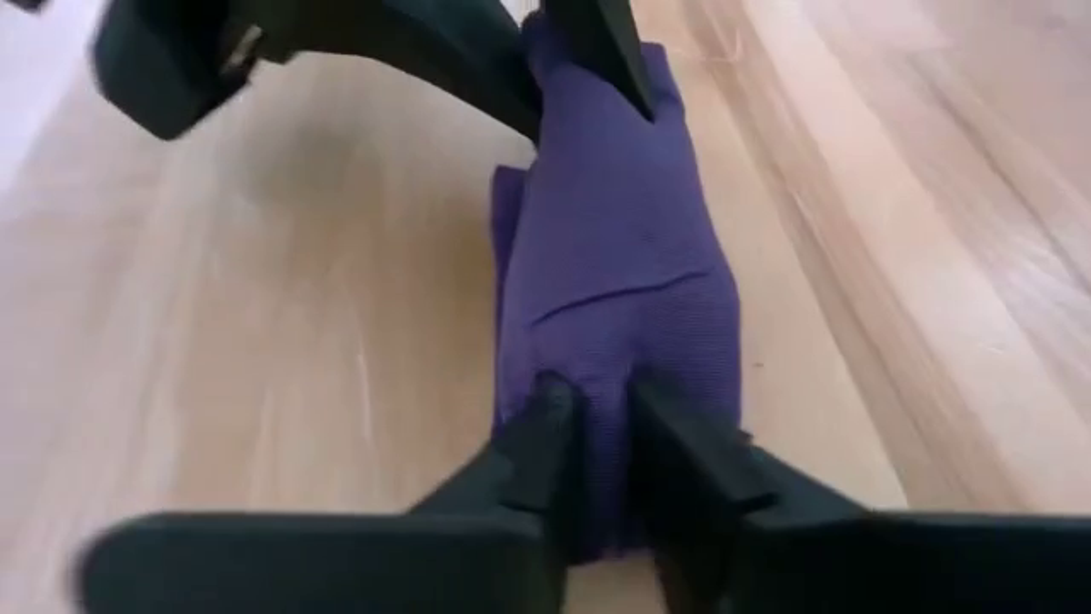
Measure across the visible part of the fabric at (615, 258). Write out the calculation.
True size ≈ 9.5 cm
Edges: (612, 88), (621, 550)
Apparent size = √((621 − 612)² + (550 − 88)²) = 462 px
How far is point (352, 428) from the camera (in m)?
0.130
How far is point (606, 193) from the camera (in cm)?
11.2
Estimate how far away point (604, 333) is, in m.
0.099
